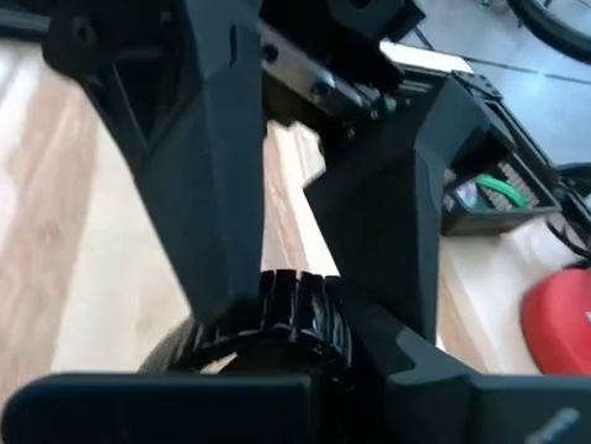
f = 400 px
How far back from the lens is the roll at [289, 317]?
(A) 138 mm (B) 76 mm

(B)

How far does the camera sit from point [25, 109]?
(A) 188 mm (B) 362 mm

(B)

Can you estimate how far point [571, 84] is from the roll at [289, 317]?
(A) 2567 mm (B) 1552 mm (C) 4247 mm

(C)

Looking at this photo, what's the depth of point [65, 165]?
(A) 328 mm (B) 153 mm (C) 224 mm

(A)

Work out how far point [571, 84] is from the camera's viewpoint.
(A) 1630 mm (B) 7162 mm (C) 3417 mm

(C)

